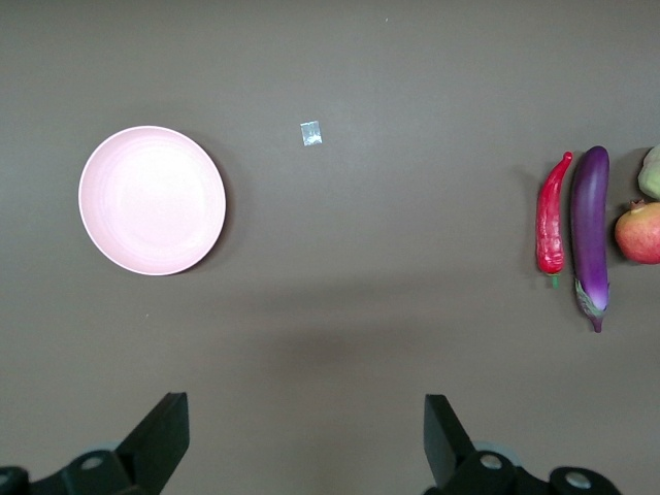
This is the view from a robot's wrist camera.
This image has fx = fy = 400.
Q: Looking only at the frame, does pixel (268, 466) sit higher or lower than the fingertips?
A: lower
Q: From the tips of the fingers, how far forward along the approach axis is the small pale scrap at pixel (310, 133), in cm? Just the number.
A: 39.1
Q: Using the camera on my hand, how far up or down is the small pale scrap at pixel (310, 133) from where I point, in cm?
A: up by 18.8
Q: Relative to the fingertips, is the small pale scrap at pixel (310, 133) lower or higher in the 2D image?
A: higher
